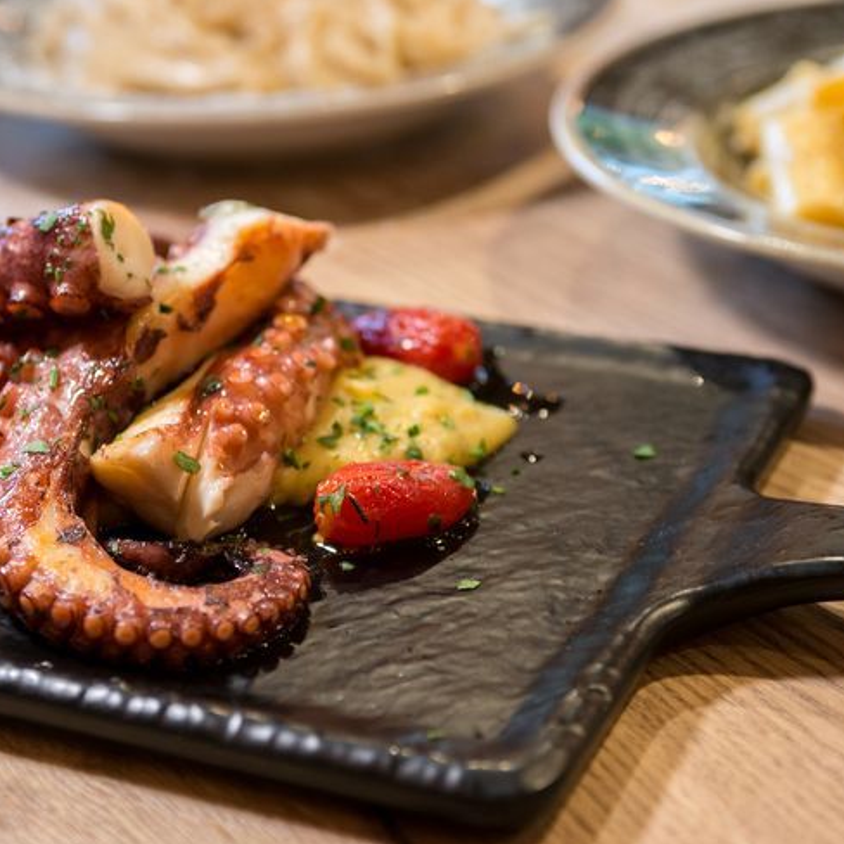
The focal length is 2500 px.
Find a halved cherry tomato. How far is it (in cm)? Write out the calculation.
Location: (390, 502)
Edge pixels: (315, 514), (474, 488)
Span in pixels = √((474 − 315)² + (514 − 488)²) = 161 px
Real span ≈ 3.7 cm
Depth = focal length × real span / span in pixels = 2500 × 3.7 / 161 = 57.5 cm
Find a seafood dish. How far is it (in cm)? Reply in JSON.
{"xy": [111, 436], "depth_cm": 58.8}
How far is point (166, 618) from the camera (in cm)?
52.5
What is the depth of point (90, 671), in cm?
52.9
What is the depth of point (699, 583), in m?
0.545
